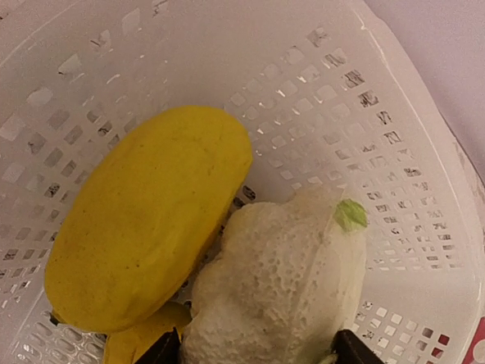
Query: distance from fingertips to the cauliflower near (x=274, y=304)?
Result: 2.9 cm
